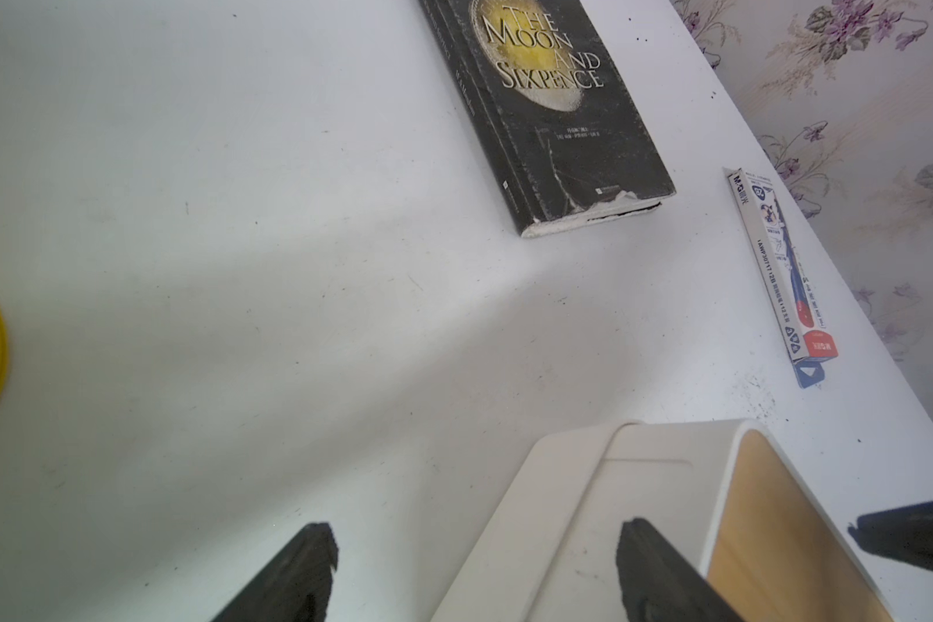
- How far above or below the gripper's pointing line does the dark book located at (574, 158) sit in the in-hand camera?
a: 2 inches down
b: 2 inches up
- b
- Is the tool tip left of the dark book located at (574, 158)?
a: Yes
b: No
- a
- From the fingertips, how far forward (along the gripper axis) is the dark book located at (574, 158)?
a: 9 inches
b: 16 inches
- a
